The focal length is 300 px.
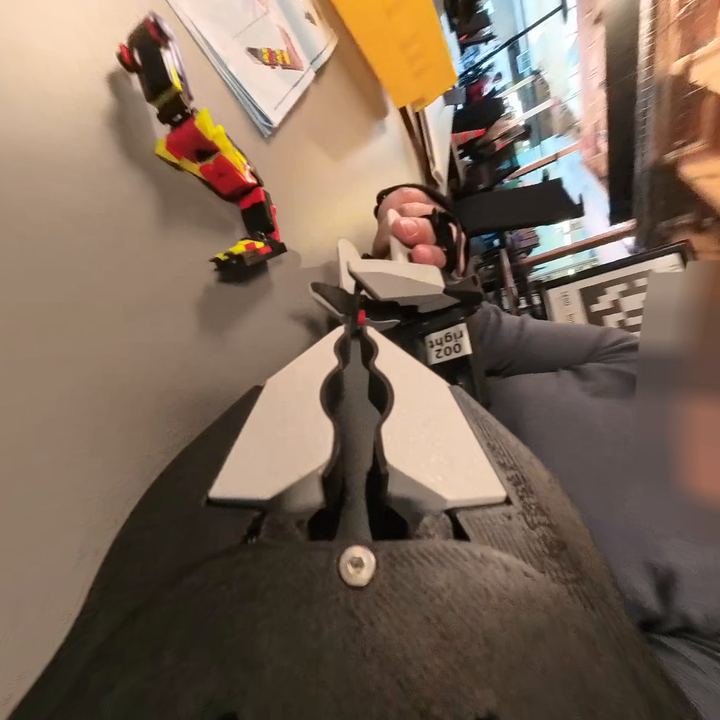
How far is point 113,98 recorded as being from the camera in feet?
0.429

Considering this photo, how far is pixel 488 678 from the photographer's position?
0.130ft

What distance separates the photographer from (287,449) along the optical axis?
0.246 feet

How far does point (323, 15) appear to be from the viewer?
34.3 centimetres

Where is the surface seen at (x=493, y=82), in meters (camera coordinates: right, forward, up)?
(2.105, 4.771, 4.387)

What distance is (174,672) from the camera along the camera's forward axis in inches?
1.57

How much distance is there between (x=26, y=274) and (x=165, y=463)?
0.256 ft

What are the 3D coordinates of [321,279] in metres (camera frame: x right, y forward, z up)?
(-0.030, 0.240, 0.064)

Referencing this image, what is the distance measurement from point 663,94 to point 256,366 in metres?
7.155

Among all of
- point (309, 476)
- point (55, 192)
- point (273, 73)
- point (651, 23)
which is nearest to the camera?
point (309, 476)

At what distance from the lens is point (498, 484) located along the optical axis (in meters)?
0.067

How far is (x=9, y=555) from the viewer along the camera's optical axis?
8.3 centimetres

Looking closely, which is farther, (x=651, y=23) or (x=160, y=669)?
(x=651, y=23)

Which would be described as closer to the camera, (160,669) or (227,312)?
(160,669)

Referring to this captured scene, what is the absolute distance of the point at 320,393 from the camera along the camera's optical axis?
9.3 centimetres

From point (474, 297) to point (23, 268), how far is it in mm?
216

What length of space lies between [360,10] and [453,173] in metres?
1.211
